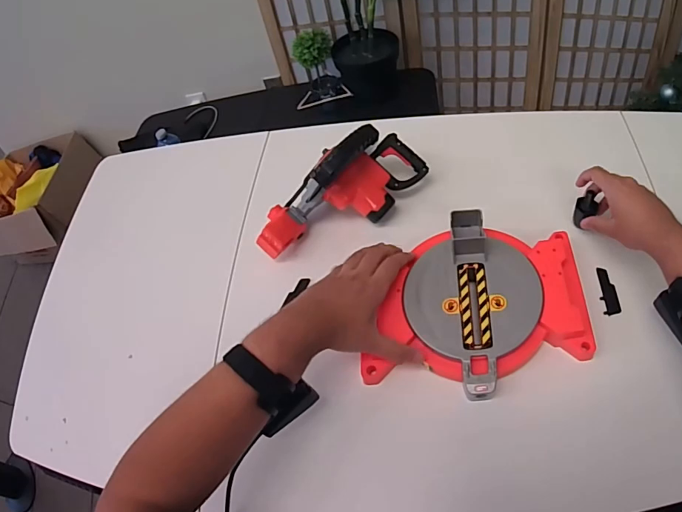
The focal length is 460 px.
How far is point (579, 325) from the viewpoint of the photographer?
0.426 meters

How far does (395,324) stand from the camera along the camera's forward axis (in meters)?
0.483

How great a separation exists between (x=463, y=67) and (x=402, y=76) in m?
0.222

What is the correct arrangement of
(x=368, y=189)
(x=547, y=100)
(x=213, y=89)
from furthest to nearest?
(x=213, y=89)
(x=547, y=100)
(x=368, y=189)

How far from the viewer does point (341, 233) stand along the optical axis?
60.4cm

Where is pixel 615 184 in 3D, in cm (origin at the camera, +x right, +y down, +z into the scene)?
(30.5, -7.9, 43.8)

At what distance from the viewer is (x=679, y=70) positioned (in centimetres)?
92.8

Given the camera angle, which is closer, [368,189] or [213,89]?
[368,189]

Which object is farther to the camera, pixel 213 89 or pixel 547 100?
pixel 213 89

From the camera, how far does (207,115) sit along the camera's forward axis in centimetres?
135.1

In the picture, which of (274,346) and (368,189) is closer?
(274,346)

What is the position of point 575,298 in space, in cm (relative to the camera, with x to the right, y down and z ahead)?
(25.1, 4.9, 44.3)

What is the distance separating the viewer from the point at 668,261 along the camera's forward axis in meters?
0.360

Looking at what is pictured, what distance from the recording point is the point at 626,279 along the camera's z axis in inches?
18.49

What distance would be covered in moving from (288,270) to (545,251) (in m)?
0.321

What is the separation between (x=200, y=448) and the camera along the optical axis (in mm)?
356

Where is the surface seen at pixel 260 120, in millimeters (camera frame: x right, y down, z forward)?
(-240, -381, 1254)

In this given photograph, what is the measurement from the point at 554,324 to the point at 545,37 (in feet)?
3.310

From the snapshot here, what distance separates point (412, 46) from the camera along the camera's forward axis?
3.994 feet

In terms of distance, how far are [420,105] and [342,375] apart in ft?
3.026

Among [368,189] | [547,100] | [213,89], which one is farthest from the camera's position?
[213,89]

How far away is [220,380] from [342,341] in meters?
0.125

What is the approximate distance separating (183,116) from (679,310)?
1450 millimetres
